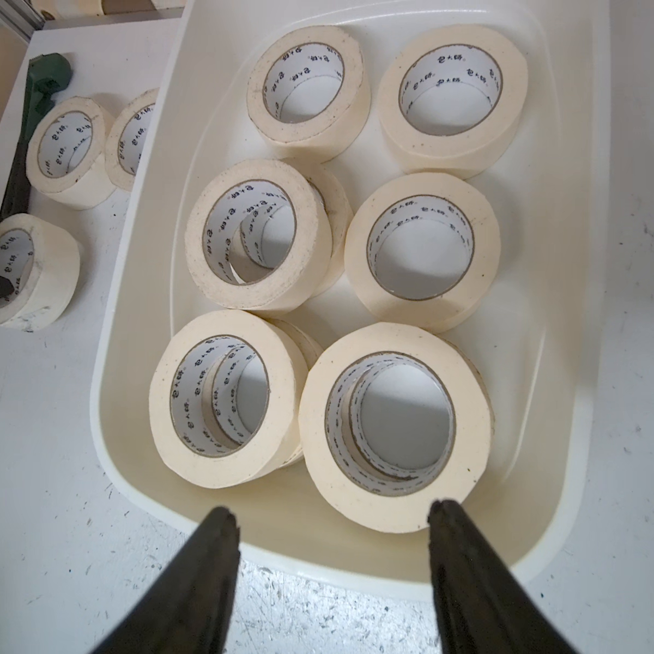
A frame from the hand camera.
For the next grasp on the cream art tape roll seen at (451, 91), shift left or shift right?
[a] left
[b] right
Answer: [b] right
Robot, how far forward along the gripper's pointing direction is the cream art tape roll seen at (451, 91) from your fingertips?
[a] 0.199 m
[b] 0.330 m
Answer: [b] 0.330 m
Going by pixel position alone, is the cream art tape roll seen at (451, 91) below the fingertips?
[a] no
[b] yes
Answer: [a] no
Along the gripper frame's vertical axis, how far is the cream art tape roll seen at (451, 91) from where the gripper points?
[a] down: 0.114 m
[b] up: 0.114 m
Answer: [b] up: 0.114 m
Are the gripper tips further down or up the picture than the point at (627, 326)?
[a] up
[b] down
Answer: [b] down
